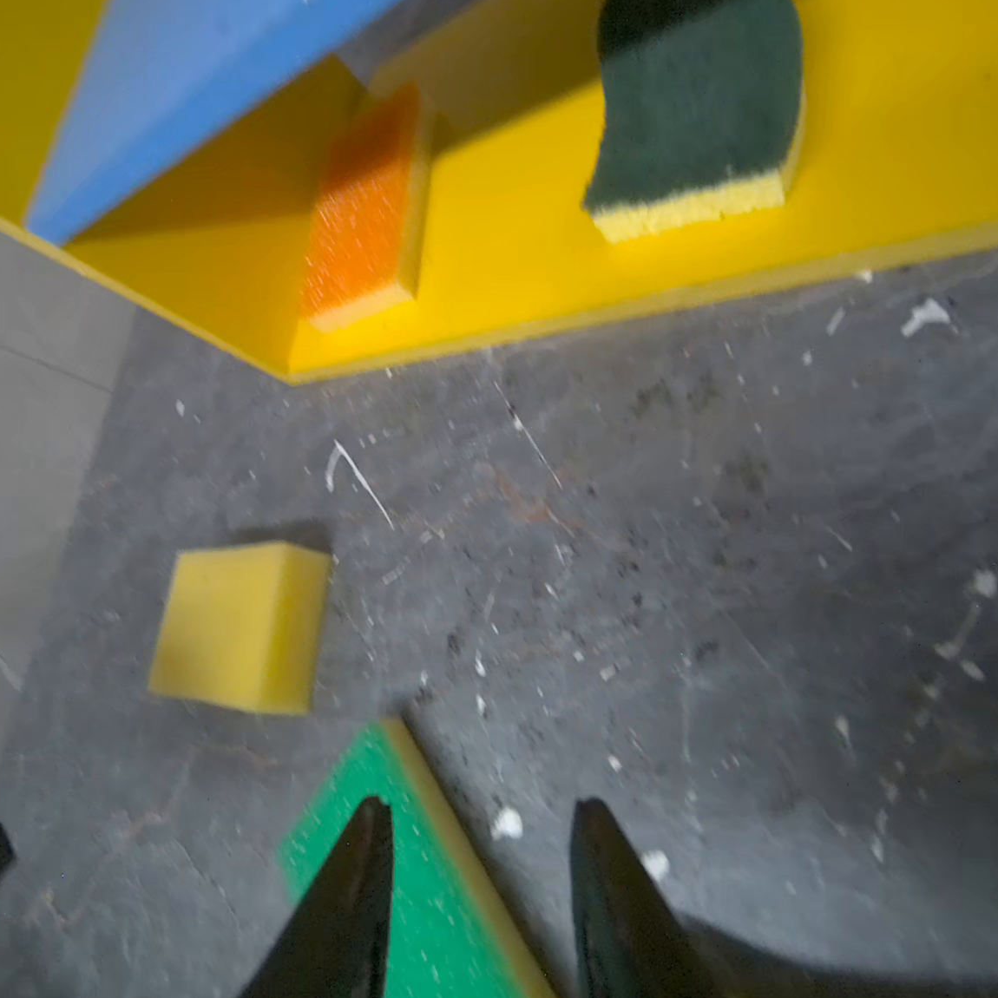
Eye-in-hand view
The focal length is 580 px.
**With y growing downward, would a filter keeping objects whose y is smaller than the y of the yellow sponge near (243, 607) keep the scourer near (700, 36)?
Options: yes | no**
yes

**If the orange sponge near (370, 201) is ranked as more distant from the camera than the green sponge near (462, 961), is that ranking wrong or correct?
Options: correct | wrong**
correct

**If I'm facing the camera, should I look to my right or left of the green sponge near (462, 961) to find the scourer?
Options: right | left**
left

**If this photo were printed mirror-reversed across a two-page spread, which page would the scourer be on, right or left?
Options: right | left**
left

**Were this image turned on its side counterclockwise, would the yellow sponge near (243, 607) be shown above or below the green sponge near (462, 961)?
Options: above | below**
below

**Suppose a cable pulls the scourer and the orange sponge near (370, 201) toward the lens at the same speed. Does the orange sponge near (370, 201) arrive first?
Options: yes | no**
no

